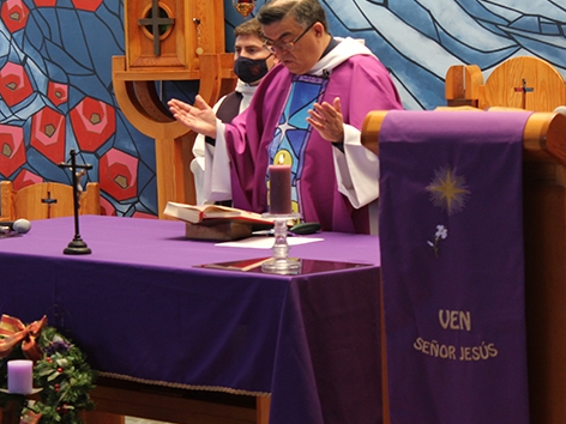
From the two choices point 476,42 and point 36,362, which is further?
point 476,42

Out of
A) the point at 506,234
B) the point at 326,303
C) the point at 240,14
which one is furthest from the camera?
the point at 240,14

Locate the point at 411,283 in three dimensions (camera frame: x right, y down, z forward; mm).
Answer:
(288, 159, 2712)

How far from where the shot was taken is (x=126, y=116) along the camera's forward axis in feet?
24.4

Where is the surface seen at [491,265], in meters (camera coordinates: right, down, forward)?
(0.44, 0.11, 2.58)

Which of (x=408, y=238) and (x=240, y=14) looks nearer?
(x=408, y=238)

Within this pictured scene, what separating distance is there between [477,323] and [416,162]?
38 centimetres

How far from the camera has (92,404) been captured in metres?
3.97

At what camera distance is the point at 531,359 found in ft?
8.62

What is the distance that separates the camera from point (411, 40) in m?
6.71

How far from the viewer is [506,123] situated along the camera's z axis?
100 inches

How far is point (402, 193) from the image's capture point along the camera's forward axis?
8.90ft

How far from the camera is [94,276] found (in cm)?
388

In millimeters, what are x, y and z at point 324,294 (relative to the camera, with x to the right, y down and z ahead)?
(116, 231, 3407)

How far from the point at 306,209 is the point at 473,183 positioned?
223 centimetres

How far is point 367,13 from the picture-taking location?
6.82 m

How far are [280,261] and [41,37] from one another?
5010mm

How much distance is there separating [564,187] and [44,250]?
6.95 feet

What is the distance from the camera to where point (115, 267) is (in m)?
3.82

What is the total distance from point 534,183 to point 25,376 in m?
1.91

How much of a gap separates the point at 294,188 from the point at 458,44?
2059 millimetres

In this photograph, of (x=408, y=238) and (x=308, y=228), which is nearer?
(x=408, y=238)

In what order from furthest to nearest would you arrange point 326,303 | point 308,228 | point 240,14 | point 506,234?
1. point 240,14
2. point 308,228
3. point 326,303
4. point 506,234
